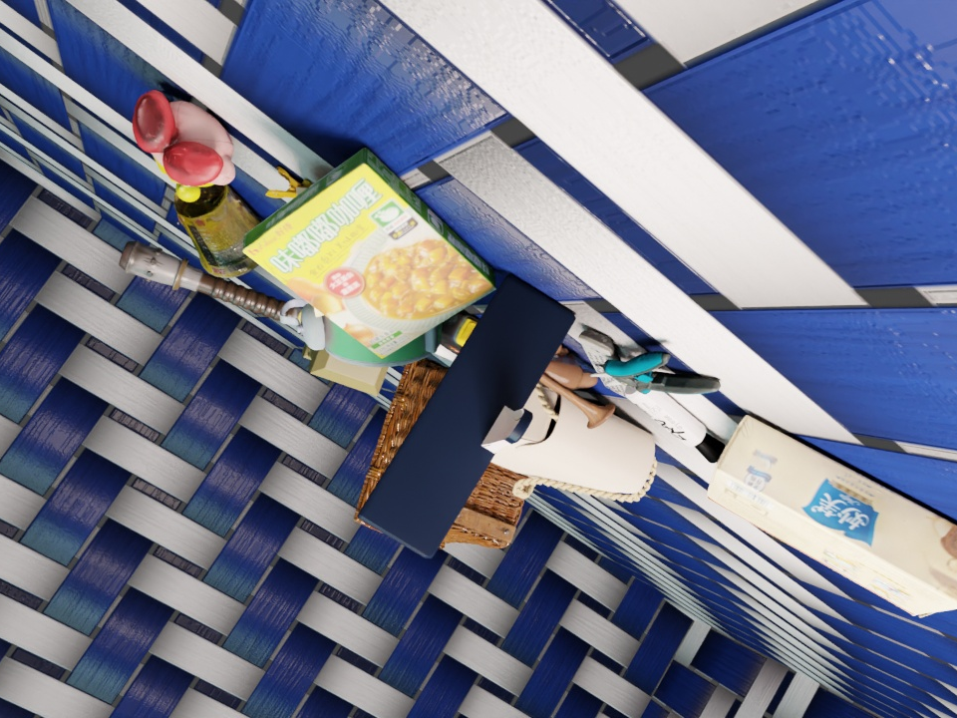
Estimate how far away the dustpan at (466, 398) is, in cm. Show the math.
Opposite edges: (543, 292), (392, 538)
True size across the view ≈ 24.4 cm
Size in the image = √((543 − 392)² + (538 − 292)²) = 289 px
Focal length ≈ 910 px
Depth = focal length × true size ÷ size in the image = 910 × 24.4 ÷ 289 = 76.8 cm
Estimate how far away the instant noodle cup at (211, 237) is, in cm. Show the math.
Opposite edges: (201, 188), (246, 273)
True size across the view ≈ 12.0 cm
Size in the image = √((246 − 201)² + (273 − 188)²) = 96 px
Depth = focal length × true size ÷ size in the image = 910 × 12.0 ÷ 96 = 113.8 cm
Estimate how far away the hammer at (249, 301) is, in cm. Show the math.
Opposite edges: (128, 242), (383, 381)
True size across the view ≈ 35.3 cm
Size in the image = √((383 − 128)² + (381 − 242)²) = 290 px
Depth = focal length × true size ÷ size in the image = 910 × 35.3 ÷ 290 = 110.8 cm
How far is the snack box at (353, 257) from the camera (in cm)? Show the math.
Opposite edges: (302, 191), (437, 325)
True size across the view ≈ 15.7 cm
Size in the image = √((437 − 302)² + (325 − 191)²) = 190 px
Depth = focal length × true size ÷ size in the image = 910 × 15.7 ÷ 190 = 75.2 cm
